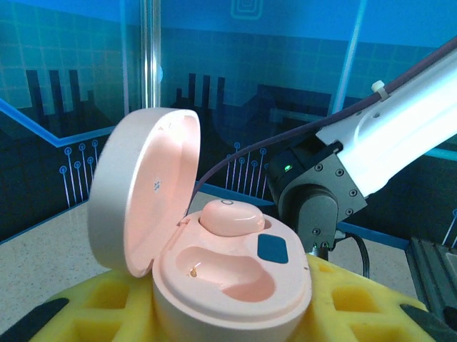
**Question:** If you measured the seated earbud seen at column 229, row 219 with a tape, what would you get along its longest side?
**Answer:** ~2.1 cm.

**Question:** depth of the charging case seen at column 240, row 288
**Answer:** ~7.0 cm.

